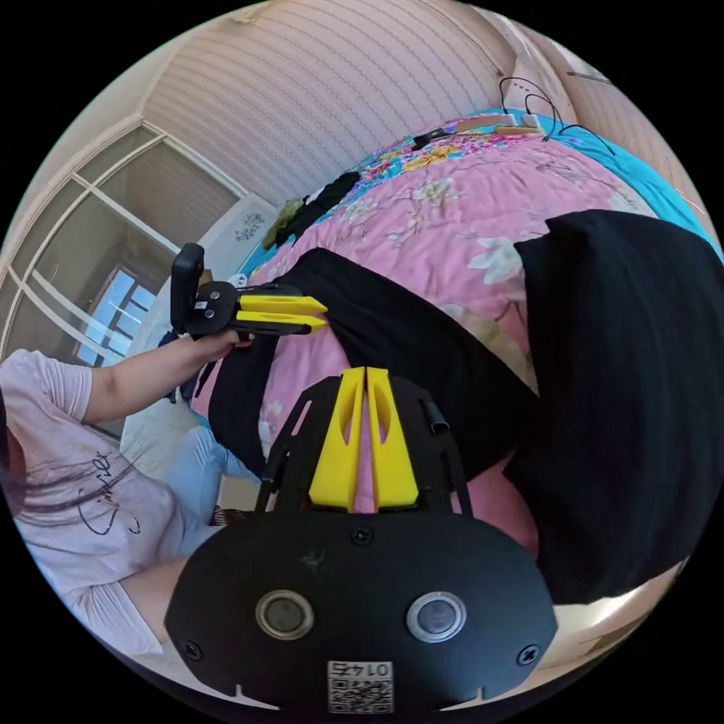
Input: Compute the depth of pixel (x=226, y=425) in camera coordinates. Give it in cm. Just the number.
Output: 71.3
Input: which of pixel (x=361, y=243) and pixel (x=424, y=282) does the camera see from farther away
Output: pixel (x=361, y=243)
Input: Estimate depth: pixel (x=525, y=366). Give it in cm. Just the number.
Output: 21.6
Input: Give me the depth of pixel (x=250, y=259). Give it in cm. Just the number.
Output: 224.7
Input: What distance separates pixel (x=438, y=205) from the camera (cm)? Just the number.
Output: 47.6
